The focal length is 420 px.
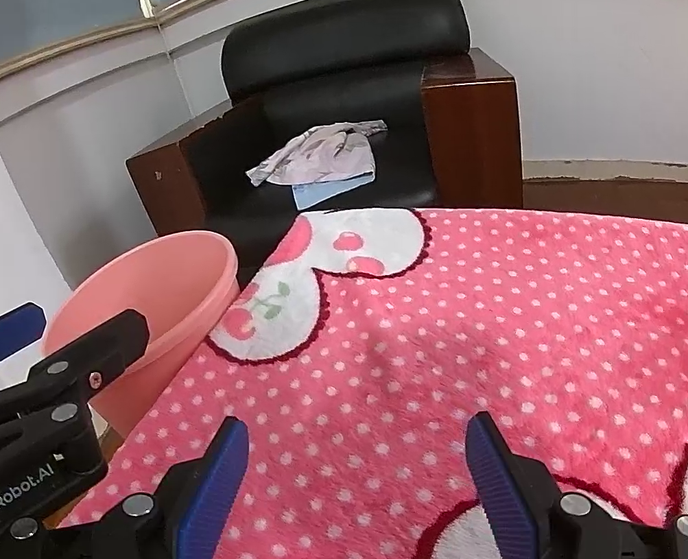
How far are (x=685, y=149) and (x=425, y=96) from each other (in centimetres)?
130.7

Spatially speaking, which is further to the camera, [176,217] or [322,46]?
[322,46]

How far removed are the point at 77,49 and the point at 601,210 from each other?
1837mm

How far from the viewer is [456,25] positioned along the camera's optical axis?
1.079m

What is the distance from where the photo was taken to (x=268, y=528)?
0.193m

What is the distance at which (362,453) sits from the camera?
222mm

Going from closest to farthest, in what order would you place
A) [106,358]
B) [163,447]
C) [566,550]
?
[566,550]
[106,358]
[163,447]

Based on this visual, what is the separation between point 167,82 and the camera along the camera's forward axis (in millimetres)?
1500

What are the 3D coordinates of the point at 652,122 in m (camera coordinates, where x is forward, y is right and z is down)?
(1.210, 1.159, -0.628)

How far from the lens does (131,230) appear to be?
4.545 ft

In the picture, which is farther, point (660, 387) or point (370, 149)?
point (370, 149)

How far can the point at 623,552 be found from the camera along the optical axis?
0.057 metres

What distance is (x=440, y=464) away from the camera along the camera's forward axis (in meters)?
0.204

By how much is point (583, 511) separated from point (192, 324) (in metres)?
0.300

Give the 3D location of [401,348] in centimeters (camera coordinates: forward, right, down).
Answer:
(28.1, 3.9, 4.6)

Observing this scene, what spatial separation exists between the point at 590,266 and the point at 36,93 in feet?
4.567

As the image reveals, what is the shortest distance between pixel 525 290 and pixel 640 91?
57.85 inches

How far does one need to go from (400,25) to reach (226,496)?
1341 mm

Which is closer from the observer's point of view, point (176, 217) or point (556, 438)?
point (556, 438)

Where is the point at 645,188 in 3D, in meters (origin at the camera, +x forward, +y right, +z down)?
(1.294, 1.148, -0.373)

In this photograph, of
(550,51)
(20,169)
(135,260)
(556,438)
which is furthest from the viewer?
(550,51)

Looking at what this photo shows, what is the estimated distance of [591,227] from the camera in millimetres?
322

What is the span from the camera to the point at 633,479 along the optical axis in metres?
0.160
